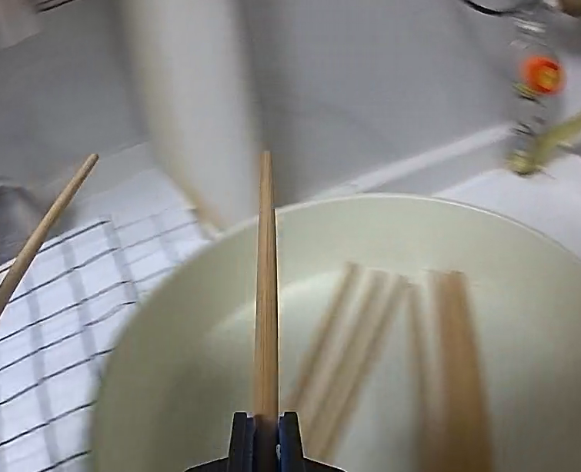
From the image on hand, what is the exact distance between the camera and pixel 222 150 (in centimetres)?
34.7

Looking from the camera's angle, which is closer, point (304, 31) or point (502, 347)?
point (502, 347)

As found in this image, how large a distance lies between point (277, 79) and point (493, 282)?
0.204m

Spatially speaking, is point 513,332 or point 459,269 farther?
point 459,269

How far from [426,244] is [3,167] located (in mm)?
466

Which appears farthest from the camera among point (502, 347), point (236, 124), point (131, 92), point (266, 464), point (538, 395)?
point (131, 92)

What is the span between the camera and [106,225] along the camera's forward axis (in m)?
0.437

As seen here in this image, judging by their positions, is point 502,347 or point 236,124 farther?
point 236,124

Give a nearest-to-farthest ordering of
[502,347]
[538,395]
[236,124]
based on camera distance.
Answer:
[538,395], [502,347], [236,124]

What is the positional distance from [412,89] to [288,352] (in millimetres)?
252

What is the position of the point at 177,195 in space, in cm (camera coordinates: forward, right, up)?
(51.5, -12.4, 4.7)

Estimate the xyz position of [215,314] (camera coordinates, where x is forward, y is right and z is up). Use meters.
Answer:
(0.308, -0.049, -0.051)

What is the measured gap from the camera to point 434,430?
23.2 cm

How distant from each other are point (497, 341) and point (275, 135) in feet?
0.688

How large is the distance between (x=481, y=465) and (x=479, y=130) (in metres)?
0.355

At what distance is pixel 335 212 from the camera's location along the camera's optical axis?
0.318m

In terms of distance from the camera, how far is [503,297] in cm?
29.7

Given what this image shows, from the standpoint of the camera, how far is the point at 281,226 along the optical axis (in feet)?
1.035

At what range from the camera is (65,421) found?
287 mm

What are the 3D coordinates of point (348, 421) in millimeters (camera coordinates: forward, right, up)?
(245, 33, -101)

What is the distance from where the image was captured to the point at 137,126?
0.547m

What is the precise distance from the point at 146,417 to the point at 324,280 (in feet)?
0.506

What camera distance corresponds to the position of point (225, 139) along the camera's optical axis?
13.12 inches
